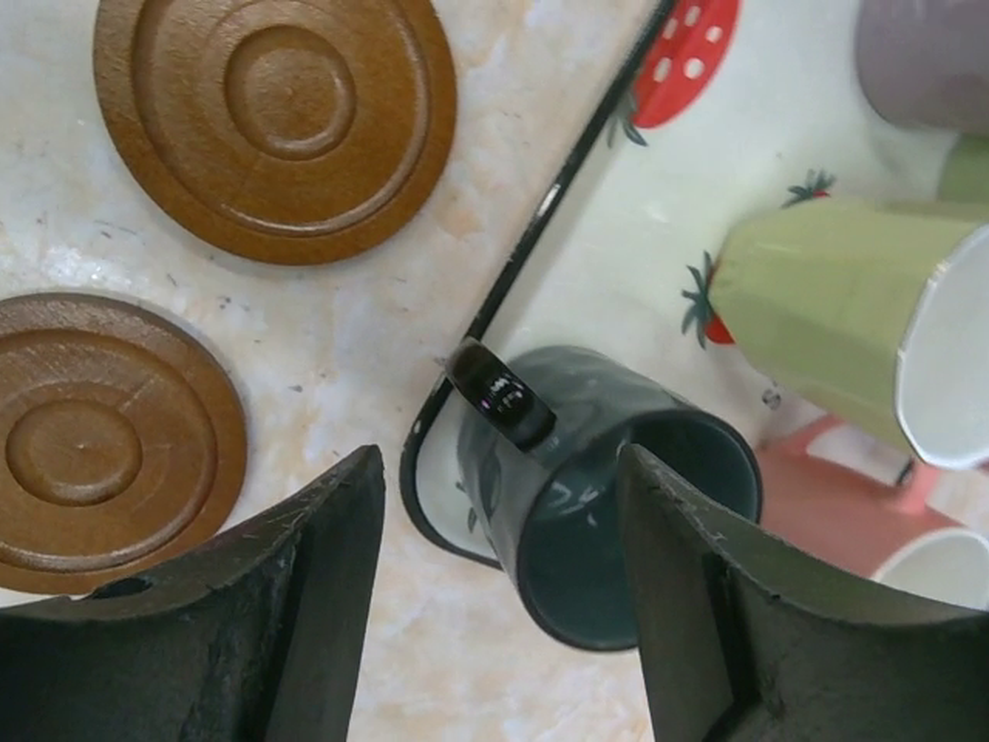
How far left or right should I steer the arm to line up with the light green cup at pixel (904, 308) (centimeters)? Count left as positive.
-11.7
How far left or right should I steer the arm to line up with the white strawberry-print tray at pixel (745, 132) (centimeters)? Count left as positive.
-10.1
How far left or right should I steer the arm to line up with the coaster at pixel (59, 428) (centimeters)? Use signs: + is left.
15.2
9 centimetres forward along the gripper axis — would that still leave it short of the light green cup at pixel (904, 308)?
no
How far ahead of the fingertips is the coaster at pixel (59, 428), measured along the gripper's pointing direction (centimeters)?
5.1
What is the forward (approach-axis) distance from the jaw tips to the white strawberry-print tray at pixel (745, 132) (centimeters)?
17.9
